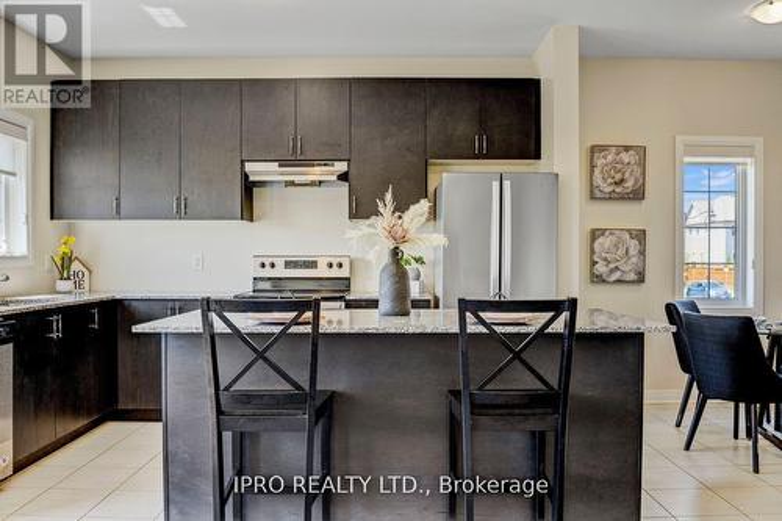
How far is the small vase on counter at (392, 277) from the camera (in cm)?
272.1
